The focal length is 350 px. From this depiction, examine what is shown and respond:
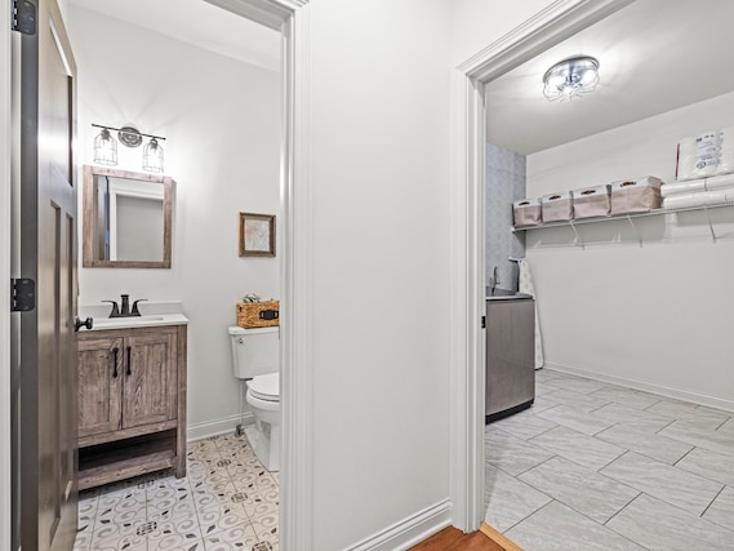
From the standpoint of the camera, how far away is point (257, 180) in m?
2.69

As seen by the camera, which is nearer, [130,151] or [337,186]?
[337,186]

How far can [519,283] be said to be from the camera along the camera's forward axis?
426 cm

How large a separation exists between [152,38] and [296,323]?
239 cm

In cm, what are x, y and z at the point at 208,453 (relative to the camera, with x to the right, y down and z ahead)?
(-103, 115, 227)

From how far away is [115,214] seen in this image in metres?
2.24

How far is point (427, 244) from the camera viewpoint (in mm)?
1523

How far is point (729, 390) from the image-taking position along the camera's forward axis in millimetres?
2832

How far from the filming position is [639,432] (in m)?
2.48

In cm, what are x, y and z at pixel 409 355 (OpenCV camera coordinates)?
(18, 34, 146)

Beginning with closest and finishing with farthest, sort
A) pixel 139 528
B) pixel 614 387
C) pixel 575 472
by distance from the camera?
pixel 139 528 → pixel 575 472 → pixel 614 387

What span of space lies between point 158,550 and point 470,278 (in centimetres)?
176

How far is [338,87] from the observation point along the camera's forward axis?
1271 millimetres

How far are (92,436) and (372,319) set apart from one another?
63.8 inches

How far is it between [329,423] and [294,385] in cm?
21

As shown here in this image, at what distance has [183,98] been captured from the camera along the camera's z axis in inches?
95.2

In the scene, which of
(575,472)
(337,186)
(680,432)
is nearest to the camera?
(337,186)

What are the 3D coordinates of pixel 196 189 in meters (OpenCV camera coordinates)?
(-1.20, -0.61, 2.48)

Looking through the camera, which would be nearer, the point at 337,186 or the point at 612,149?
the point at 337,186

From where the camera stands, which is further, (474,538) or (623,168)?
(623,168)

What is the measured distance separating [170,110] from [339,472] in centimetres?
248

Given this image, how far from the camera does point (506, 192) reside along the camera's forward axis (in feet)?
13.9

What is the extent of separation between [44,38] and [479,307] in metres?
1.70
